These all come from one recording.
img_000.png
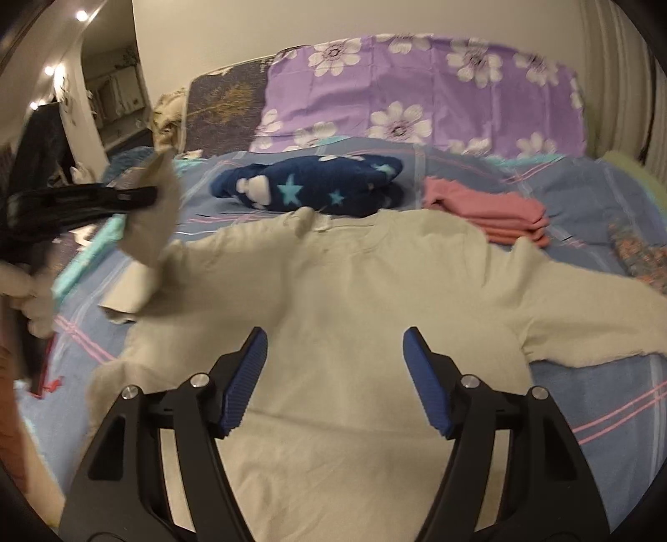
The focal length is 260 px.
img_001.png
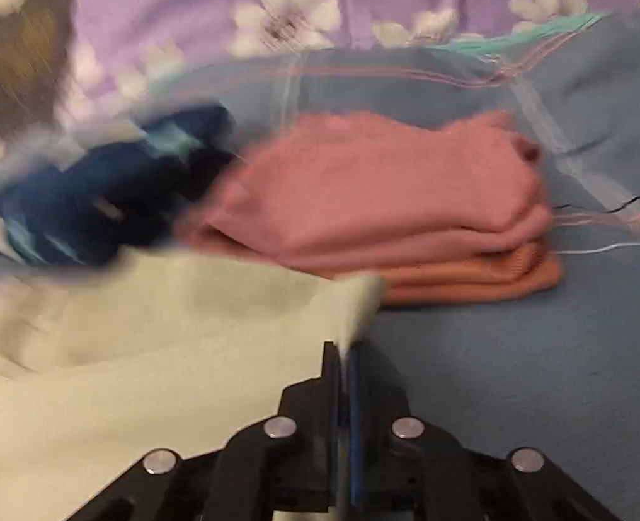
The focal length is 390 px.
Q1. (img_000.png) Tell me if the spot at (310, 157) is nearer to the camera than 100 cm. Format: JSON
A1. {"value": true}

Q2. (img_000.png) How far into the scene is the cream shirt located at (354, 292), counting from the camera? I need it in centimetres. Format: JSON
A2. {"value_cm": 26.8}

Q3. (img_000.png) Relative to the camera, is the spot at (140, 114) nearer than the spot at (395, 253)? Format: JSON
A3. {"value": false}

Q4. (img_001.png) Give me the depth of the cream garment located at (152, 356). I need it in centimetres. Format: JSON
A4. {"value_cm": 17.3}

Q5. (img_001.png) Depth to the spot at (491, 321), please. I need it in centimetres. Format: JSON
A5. {"value_cm": 16.8}

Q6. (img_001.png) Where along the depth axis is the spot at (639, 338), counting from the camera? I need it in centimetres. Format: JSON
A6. {"value_cm": 13.3}

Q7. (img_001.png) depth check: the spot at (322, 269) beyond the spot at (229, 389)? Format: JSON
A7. {"value": true}

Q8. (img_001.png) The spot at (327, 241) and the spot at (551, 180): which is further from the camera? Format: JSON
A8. {"value": "spot at (551, 180)"}

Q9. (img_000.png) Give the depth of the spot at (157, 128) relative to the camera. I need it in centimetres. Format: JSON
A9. {"value_cm": 103.1}

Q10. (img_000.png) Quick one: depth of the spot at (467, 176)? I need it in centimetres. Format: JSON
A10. {"value_cm": 54.6}

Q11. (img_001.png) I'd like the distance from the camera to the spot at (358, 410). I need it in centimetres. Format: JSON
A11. {"value_cm": 8.8}

